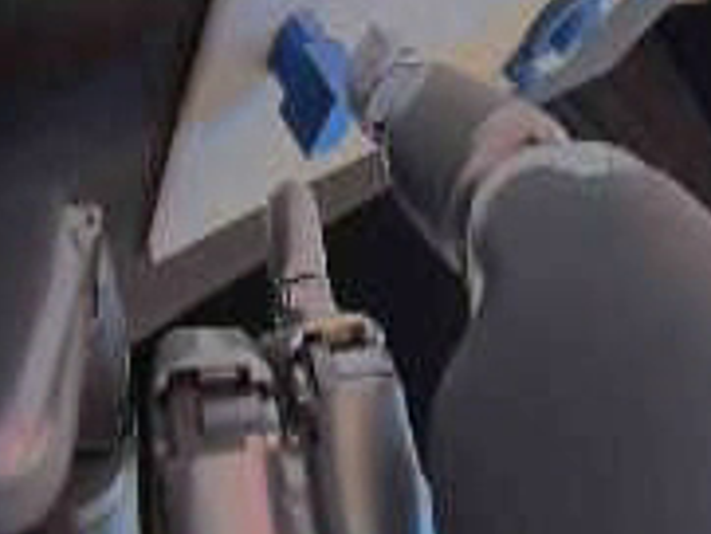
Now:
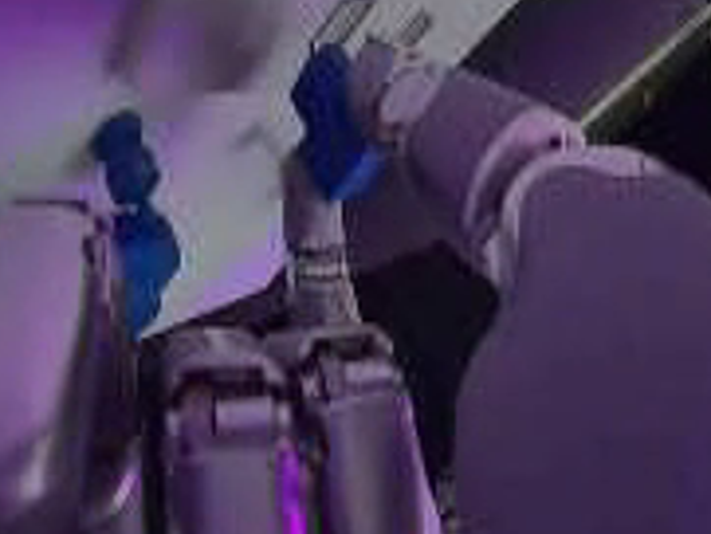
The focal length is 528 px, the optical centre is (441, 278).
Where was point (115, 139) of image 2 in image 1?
out of view
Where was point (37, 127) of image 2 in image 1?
out of view
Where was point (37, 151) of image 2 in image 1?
out of view
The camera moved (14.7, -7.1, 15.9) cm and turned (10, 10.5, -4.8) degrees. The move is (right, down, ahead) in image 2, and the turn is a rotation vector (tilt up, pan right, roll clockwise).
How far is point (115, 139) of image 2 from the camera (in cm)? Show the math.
Match in image 1: out of view, so can't triangulate
Estimated depth ≈ 11.6 cm
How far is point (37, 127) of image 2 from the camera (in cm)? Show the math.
Match in image 1: out of view, so can't triangulate
Estimated depth ≈ 9.6 cm
